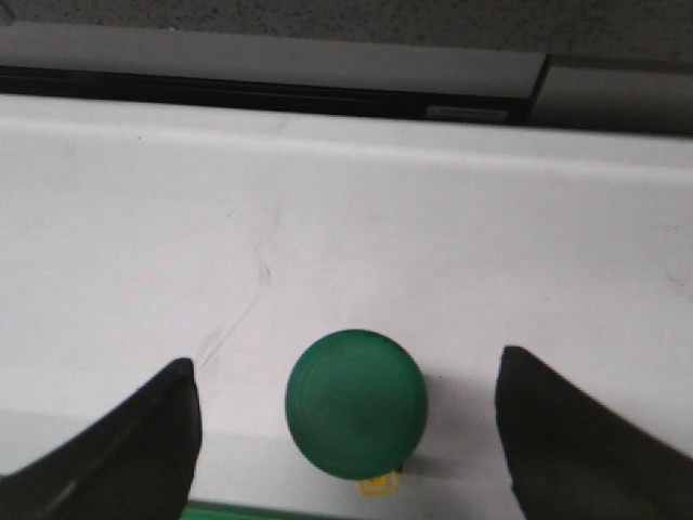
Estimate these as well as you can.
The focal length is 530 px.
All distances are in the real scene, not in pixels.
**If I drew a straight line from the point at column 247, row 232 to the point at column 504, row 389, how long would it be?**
159 millimeters

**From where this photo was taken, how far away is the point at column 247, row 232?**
245 millimeters

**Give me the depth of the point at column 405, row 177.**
250 millimeters

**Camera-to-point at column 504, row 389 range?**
111 millimeters

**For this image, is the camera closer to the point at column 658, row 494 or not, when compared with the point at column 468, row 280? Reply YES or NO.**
YES

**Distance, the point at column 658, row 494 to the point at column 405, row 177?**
197 millimeters

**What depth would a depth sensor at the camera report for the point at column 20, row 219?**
255 millimeters

